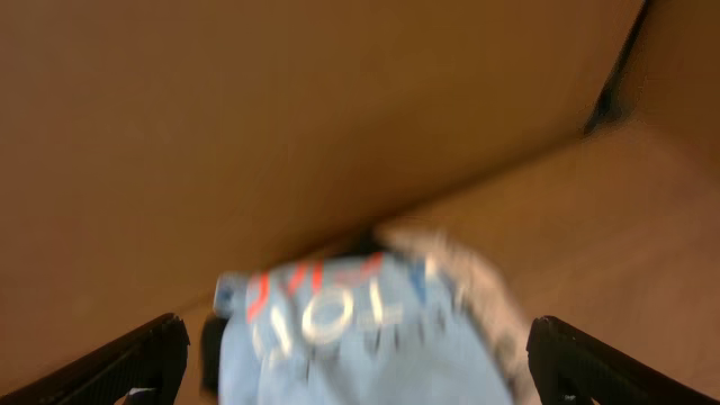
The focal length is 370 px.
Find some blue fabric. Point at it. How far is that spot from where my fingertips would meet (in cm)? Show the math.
Where the fingertips would meet: at (355, 335), depth ≈ 9.5 cm
Blue fabric: at (353, 333), depth ≈ 26.0 cm
Forward = object depth − fingertip depth = 26.0 − 9.5 = 16.5 cm
Right of the fingertips ≈ -0.2 cm
Down from the fingertips ≈ 6.0 cm
Total distance = √(forward² + right² + down²) = √(16.5² + (-0.2)² + 6.0²) = 17.6 cm
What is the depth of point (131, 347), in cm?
7.3
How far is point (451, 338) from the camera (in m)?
0.249
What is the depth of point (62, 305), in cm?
38.6
